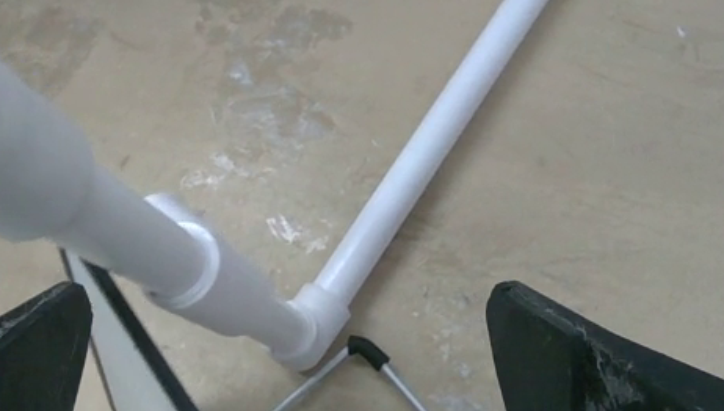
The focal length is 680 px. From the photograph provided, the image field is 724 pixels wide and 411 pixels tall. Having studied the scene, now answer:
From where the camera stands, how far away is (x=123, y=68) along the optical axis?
52.7cm

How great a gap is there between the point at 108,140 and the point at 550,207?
31.9cm

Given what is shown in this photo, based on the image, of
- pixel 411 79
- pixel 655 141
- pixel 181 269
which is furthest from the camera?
pixel 411 79

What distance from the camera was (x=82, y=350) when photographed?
0.138 metres

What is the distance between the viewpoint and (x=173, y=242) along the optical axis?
8.50 inches

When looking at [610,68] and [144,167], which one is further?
[144,167]

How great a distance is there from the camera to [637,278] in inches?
15.77

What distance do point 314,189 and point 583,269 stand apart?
17.4 centimetres

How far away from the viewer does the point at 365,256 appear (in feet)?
1.337

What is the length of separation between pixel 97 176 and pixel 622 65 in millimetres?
377

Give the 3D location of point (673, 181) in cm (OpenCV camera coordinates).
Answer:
(18.2, -1.4, 41.9)

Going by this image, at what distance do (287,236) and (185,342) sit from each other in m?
0.095

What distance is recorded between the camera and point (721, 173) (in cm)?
41.7

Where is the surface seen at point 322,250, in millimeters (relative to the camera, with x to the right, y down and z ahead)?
(-27, 29, 438)

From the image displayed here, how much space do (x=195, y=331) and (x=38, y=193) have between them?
0.971ft

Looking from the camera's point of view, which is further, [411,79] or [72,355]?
[411,79]

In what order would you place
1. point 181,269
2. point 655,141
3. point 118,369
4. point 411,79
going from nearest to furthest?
point 181,269 < point 118,369 < point 655,141 < point 411,79

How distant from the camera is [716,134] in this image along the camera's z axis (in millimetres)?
426

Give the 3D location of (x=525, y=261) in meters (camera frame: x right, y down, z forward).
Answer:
(0.096, 0.033, 0.415)

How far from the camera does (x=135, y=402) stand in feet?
0.910

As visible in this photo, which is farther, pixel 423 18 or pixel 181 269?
pixel 423 18

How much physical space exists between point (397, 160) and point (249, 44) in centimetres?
16.5

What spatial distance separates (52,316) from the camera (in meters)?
0.119
